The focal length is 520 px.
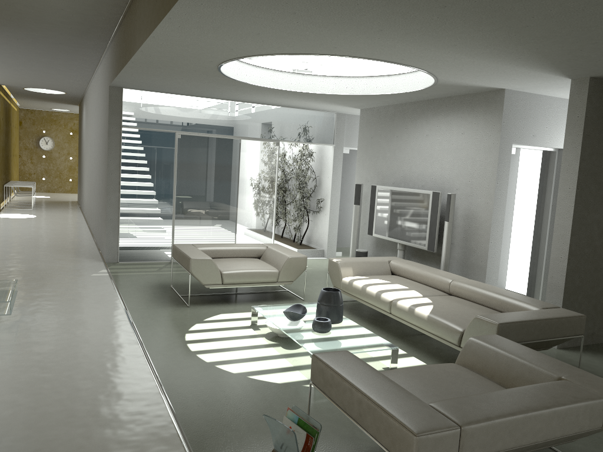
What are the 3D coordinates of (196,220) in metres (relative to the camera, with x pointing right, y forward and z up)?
(-1.73, 8.63, 0.08)

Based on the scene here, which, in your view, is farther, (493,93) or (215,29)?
(493,93)

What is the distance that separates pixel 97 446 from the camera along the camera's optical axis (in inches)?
118

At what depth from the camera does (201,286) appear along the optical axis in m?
7.00

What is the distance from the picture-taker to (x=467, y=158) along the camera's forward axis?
21.3ft

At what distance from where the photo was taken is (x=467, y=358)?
11.6ft

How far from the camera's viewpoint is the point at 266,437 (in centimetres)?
322

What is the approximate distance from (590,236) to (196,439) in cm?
433

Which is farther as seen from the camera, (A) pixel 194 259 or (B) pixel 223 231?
(B) pixel 223 231

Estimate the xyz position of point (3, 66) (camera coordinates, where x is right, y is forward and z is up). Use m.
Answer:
(-5.98, 10.49, 3.20)

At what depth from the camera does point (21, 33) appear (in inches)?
292

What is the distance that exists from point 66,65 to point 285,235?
5467mm

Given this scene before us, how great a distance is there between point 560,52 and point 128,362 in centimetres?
426

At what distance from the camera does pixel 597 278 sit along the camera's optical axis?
5.43m

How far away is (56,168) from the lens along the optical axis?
69.8 feet

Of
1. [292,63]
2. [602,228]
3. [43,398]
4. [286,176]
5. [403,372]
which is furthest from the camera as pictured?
[286,176]

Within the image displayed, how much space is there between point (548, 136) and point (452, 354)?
310 cm

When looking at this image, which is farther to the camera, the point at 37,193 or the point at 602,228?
the point at 37,193

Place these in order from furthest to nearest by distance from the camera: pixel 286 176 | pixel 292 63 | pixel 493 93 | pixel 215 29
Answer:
pixel 286 176
pixel 292 63
pixel 493 93
pixel 215 29

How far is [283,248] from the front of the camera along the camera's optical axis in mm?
7002

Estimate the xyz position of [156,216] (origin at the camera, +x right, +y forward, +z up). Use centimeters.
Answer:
(-233, 838, 15)

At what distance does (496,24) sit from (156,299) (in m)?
4.62

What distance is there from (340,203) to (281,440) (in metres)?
7.35
